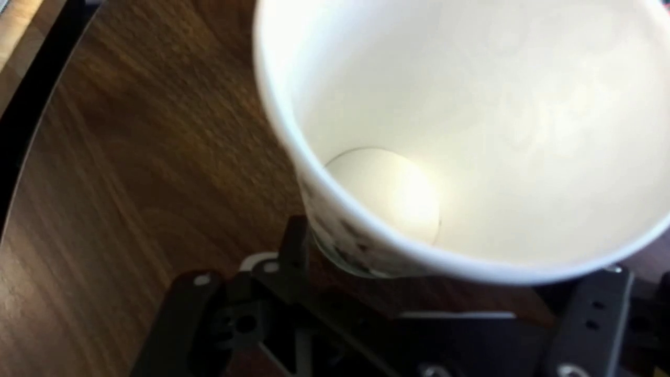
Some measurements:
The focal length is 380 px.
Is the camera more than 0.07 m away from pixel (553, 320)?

Yes.

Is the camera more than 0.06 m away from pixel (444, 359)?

Yes.

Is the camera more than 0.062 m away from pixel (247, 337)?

Yes.

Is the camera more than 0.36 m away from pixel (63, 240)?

No.

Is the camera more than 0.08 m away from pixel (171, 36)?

Yes.

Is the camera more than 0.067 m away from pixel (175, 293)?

Yes.

